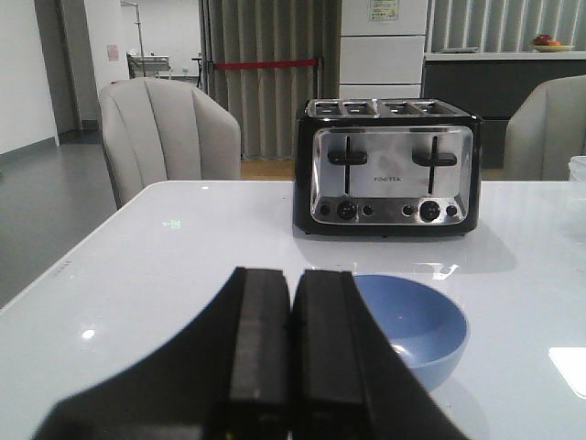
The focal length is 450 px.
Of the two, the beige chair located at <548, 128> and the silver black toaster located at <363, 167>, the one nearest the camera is the silver black toaster.
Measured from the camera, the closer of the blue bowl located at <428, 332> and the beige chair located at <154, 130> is the blue bowl.
